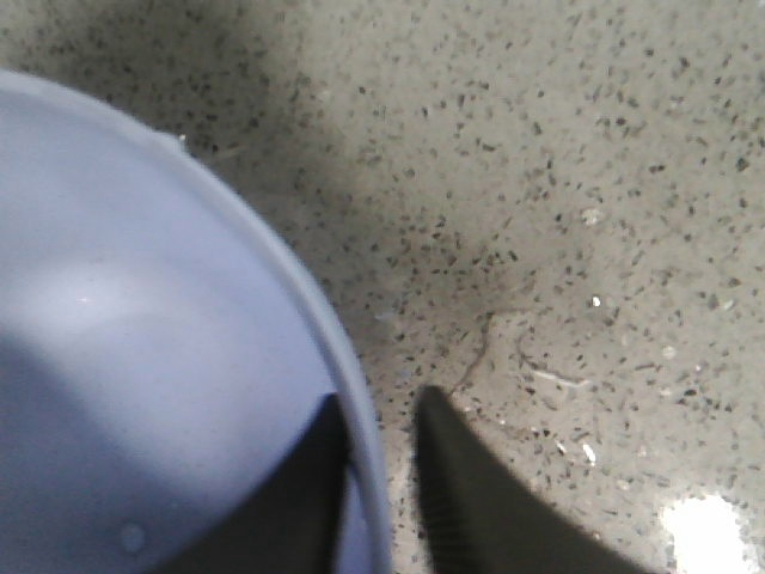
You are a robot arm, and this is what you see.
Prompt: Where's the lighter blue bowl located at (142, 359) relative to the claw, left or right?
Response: left

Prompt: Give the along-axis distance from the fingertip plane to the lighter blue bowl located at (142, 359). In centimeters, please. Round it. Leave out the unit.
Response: 4

